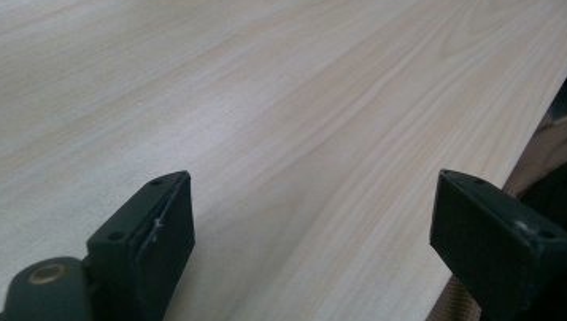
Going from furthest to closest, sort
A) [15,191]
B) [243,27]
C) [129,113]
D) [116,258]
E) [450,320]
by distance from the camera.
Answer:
[450,320] → [243,27] → [129,113] → [15,191] → [116,258]

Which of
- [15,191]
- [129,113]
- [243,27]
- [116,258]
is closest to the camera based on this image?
[116,258]

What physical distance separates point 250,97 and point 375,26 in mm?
97

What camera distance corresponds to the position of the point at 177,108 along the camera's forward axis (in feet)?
0.456

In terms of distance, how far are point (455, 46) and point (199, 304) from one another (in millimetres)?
209

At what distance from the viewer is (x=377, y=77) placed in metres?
0.184

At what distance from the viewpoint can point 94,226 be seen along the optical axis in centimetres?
11.2

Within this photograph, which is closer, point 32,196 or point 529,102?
point 32,196

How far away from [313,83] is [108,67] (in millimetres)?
90

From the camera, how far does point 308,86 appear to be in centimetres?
16.6

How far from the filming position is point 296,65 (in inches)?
6.65

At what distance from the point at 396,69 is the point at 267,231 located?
0.120 meters

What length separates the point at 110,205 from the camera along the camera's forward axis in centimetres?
11.6

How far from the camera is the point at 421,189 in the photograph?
16.4 cm

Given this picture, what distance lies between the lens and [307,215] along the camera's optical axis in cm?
13.9

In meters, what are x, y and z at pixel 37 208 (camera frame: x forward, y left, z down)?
(0.109, 0.079, 0.016)

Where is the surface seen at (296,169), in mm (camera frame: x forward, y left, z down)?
(146, -5, 4)

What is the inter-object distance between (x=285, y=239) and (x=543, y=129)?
289 millimetres

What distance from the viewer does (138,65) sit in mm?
141

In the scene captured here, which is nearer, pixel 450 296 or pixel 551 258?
pixel 551 258

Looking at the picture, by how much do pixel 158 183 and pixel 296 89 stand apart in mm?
93

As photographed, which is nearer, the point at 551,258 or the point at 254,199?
the point at 551,258

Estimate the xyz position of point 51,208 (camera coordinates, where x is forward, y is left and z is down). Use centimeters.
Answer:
(11.0, 7.5, 1.6)
